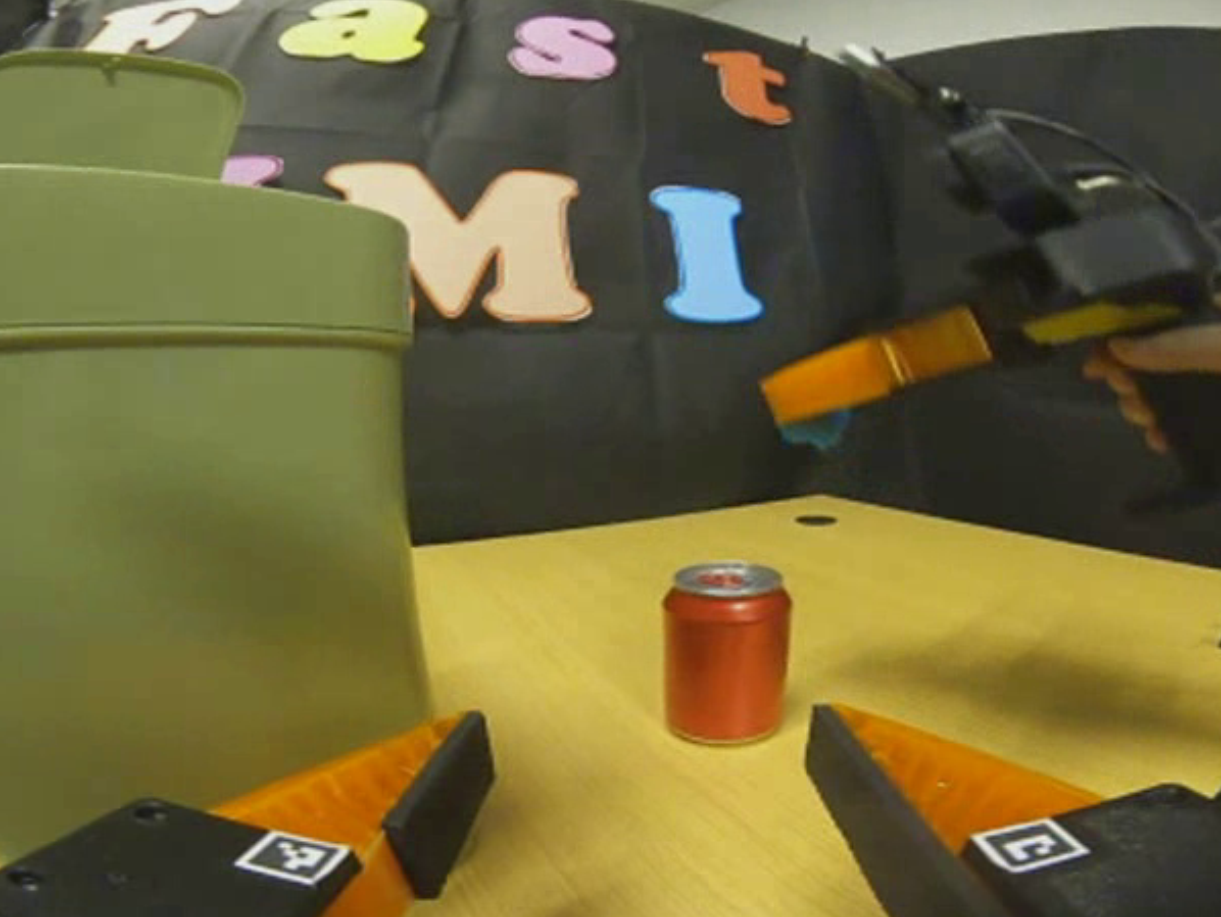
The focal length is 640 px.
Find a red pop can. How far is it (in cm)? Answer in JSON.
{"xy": [729, 595], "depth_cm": 27.6}
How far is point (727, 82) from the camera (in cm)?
92.5
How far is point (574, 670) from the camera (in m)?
0.401
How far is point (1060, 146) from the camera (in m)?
0.782
